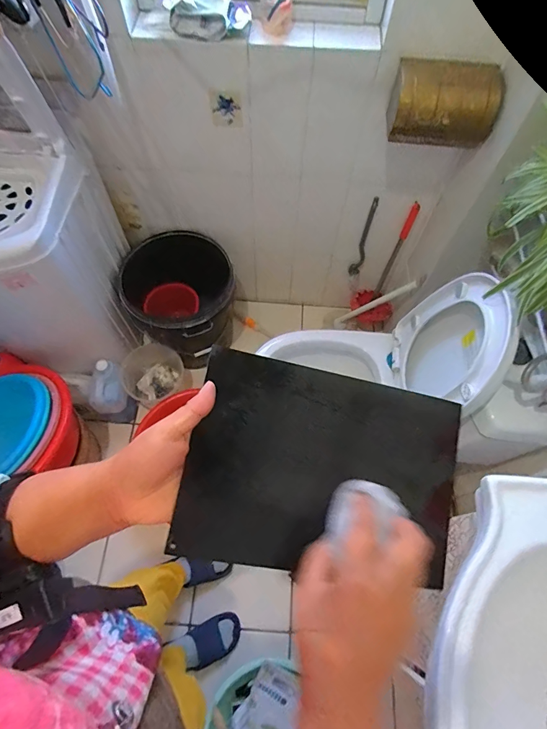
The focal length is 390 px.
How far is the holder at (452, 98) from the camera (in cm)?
87.0
